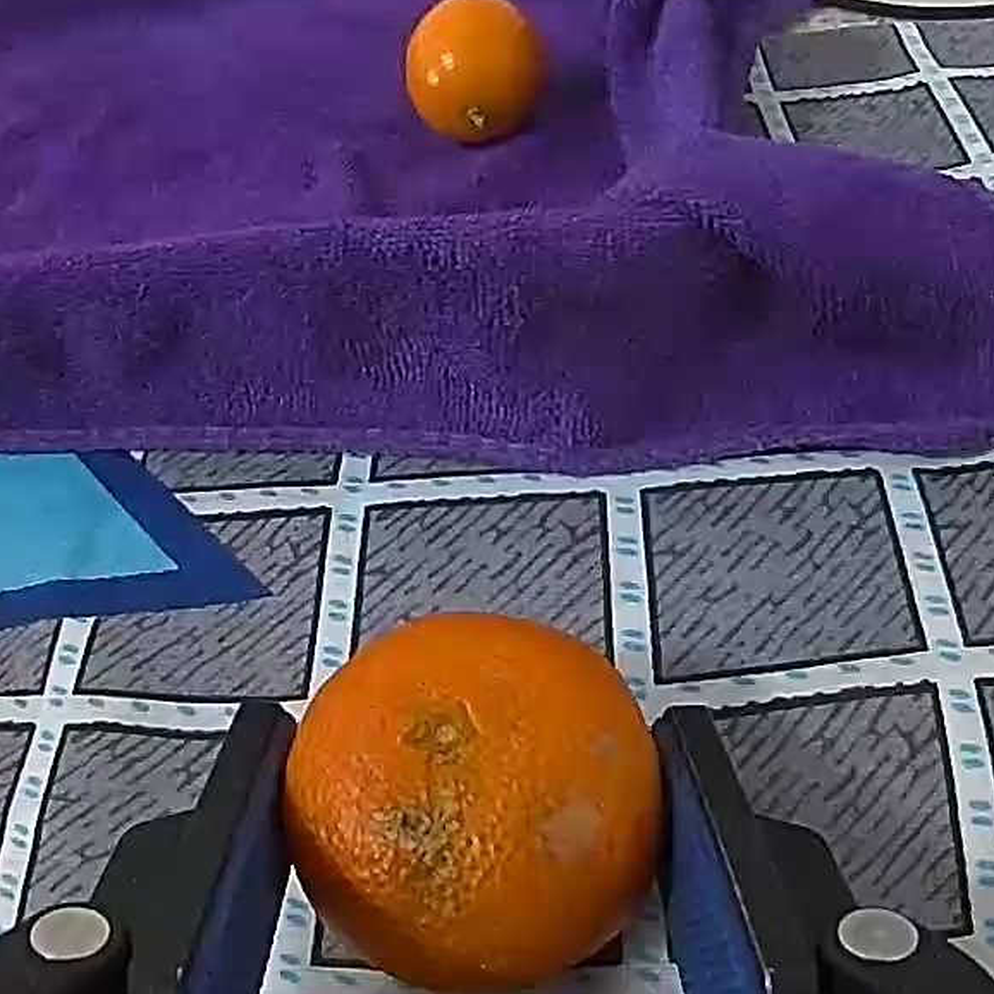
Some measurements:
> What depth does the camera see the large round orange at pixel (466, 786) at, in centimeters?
Approximately 10 centimeters.
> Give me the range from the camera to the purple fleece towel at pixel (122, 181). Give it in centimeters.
Approximately 24 centimeters.
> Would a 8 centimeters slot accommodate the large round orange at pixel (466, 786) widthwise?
Yes.
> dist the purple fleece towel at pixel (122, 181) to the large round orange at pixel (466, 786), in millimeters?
Approximately 197 millimeters.
